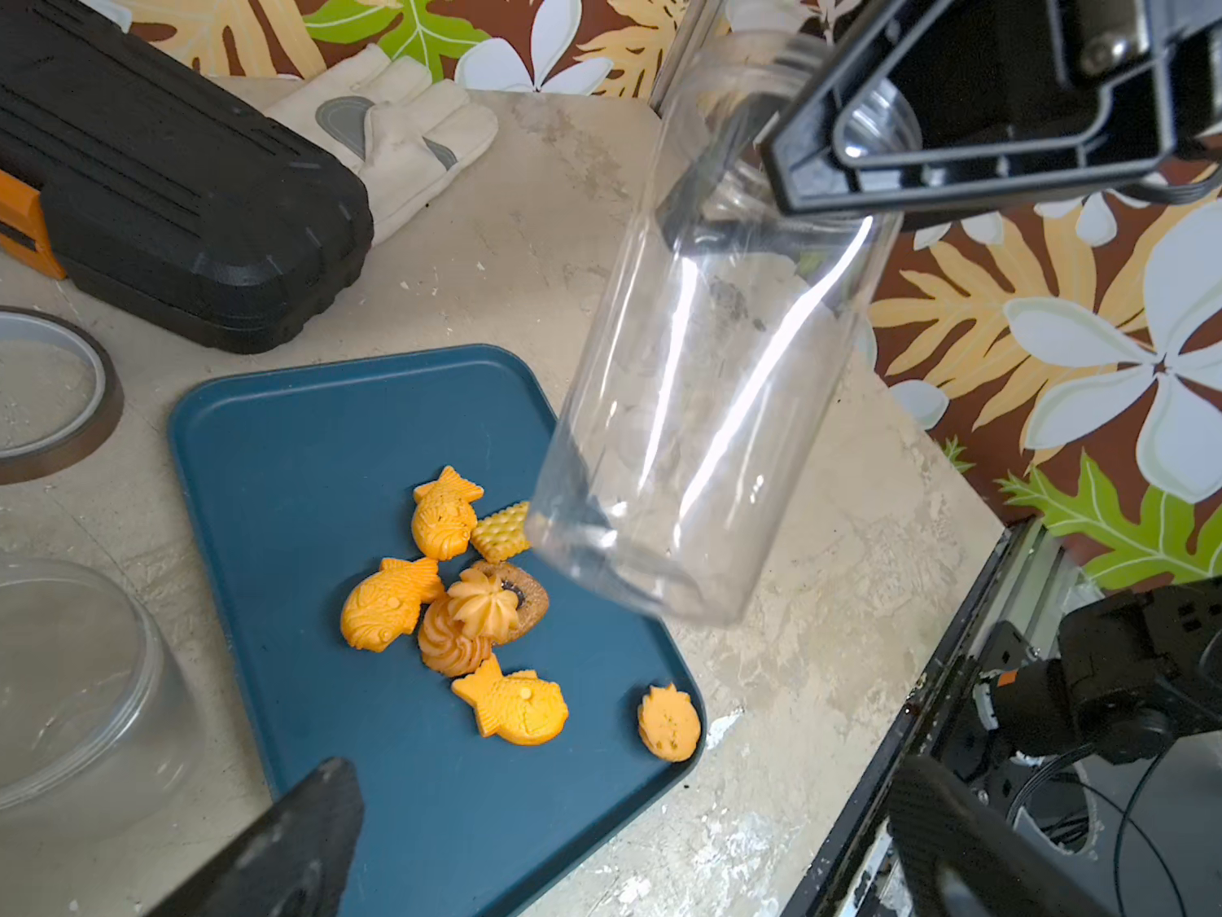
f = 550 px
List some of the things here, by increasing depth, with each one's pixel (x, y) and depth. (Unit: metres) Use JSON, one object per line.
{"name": "fish-shaped cookie", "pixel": [384, 607], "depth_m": 0.285}
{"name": "fish-shaped cookie", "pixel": [523, 708], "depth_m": 0.293}
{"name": "fish-shaped cookie", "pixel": [444, 519], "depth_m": 0.320}
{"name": "round brown cookie", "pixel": [669, 726], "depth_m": 0.325}
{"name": "round brown cookie", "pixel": [533, 600], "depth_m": 0.330}
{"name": "yellow waffle cookie", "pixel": [499, 537], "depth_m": 0.334}
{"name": "white glove", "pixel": [406, 135], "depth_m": 0.477}

